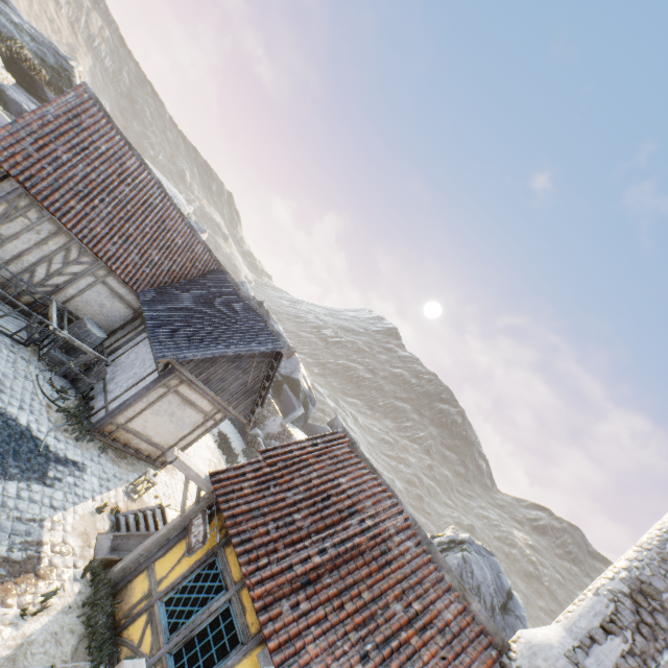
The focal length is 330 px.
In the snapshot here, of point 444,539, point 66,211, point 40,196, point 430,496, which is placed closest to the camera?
point 40,196

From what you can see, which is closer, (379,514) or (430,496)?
(379,514)

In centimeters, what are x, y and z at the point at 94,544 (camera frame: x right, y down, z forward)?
(-526, 462, 734)

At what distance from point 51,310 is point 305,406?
2402 centimetres

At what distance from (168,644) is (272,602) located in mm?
2121

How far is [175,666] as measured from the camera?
5.62 meters

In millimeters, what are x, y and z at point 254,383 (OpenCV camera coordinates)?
(-2876, 1786, 12031)

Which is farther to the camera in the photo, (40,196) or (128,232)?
(128,232)

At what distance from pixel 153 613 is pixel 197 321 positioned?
7722 mm

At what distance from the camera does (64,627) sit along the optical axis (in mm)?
5727

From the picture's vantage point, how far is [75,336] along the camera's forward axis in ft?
36.0

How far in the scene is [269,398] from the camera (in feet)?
83.1

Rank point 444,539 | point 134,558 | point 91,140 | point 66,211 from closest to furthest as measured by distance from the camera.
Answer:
point 134,558 < point 66,211 < point 91,140 < point 444,539

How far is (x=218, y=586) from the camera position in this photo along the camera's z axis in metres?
6.17

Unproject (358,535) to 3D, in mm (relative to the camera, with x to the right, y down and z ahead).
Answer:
(506, 4164, 6887)

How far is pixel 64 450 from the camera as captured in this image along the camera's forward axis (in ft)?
27.5

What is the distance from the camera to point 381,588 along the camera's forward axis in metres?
6.26

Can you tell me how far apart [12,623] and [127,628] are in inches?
74.1

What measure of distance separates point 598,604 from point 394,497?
3884 millimetres

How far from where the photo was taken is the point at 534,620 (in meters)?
54.1

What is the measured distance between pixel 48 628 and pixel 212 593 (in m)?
2.56

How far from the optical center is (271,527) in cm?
664
